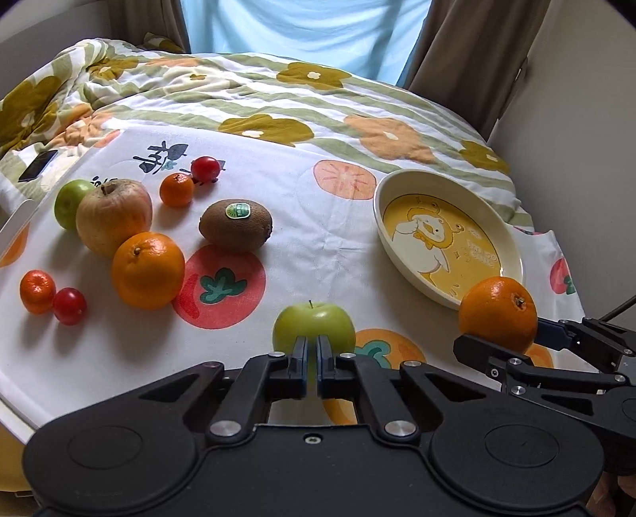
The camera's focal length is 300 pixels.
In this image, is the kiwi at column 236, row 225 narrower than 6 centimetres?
yep

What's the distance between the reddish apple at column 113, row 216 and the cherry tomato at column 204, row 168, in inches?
4.9 inches

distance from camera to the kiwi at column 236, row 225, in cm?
23.3 centimetres

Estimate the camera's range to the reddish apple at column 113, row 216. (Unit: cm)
18.9 centimetres

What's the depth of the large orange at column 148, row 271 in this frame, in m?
0.183 metres

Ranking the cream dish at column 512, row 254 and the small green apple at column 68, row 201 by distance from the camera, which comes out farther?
the cream dish

